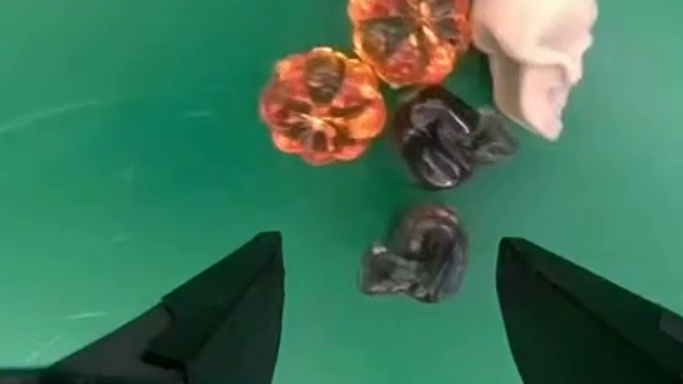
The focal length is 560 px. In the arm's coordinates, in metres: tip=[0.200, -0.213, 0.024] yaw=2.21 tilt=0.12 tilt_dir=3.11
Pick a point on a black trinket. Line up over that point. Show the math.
Black trinket: at (415, 253)
Spot straight below the gripper: (391, 245)
Error right in the picture ≈ 0.005 m
Error up in the picture ≈ -0.001 m
Picture right, in the arm's axes = (cos(yaw), sin(yaw)) = (cos(2.21), sin(2.21)) = (-0.597, 0.803)
Picture up, in the arm's axes = (-sin(yaw), cos(yaw)) = (-0.803, -0.597)
Move = error right × picture right + error up × picture up = 0.005 × (-0.597, 0.803) + (-0.001) × (-0.803, -0.597) = (-0.002, 0.005) m
Target = tip + move = (0.200, -0.213) + (-0.002, 0.005) = (0.198, -0.208) m
Distance to move = √((-0.002)² + 0.005²) = 0.005 m
Lined up before the move (within 0.02 m)? 0.005 < 0.02, so yes
